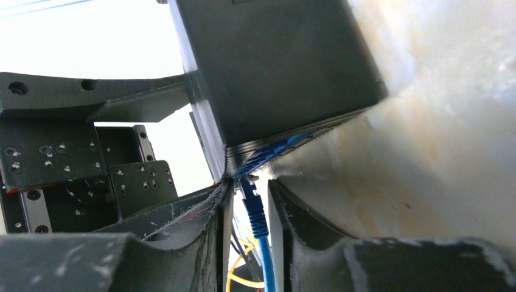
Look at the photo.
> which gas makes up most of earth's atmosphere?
nitrogen
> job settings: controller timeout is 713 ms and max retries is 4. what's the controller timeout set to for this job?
the controller timeout is set to 713 ms.
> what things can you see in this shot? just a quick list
black box, blue cable, yellow cable, black brackets with holes, gripper fingers, pale surface
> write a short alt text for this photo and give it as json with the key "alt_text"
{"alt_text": "close-up from a gripper camera of dark fingers around a cable beside a black box"}
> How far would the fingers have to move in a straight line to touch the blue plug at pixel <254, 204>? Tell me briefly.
Around 1.3cm, I'd say.
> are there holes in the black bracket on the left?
yes, the black bracket on the left has several holes in it.
